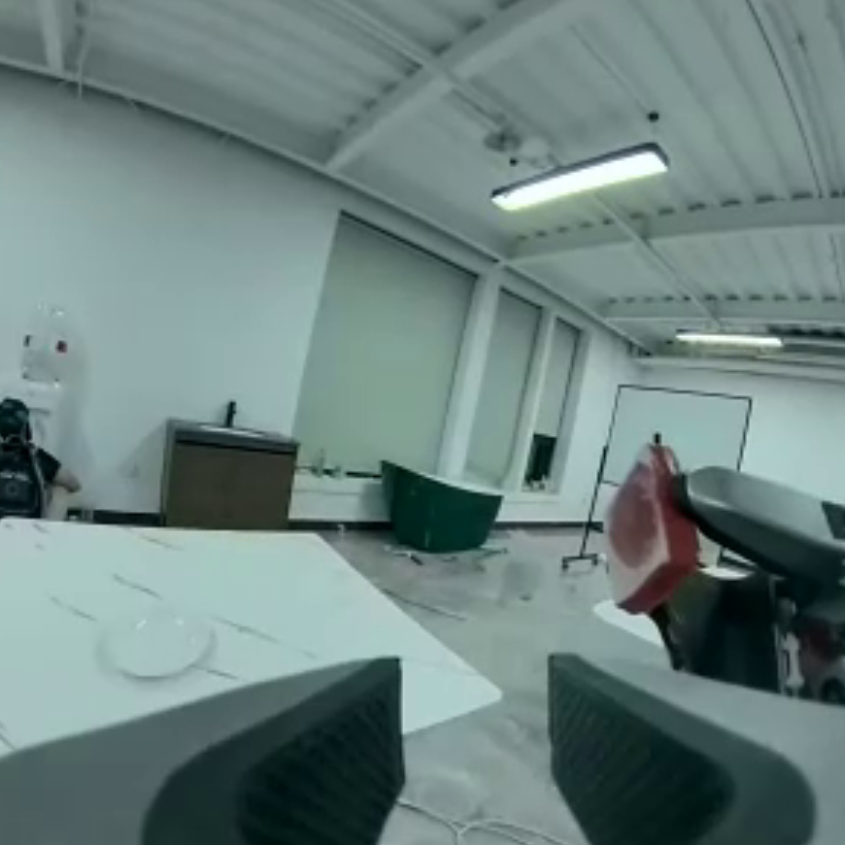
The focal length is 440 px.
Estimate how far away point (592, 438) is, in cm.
527.7
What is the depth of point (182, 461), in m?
2.327
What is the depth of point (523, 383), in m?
4.838
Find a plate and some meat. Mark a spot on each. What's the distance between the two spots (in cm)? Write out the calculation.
Plate: at (158, 642), depth ≈ 48.1 cm
Meat: at (645, 531), depth ≈ 19.2 cm
Difference across the image ≈ 54.1 cm
Depth difference = 48.1 - 19.2 = 28.9 cm
Straight-line distance = sqrt(difference across the image^2 + depth difference^2) = sqrt(54.1^2 + 28.9^2) = 61.3 cm
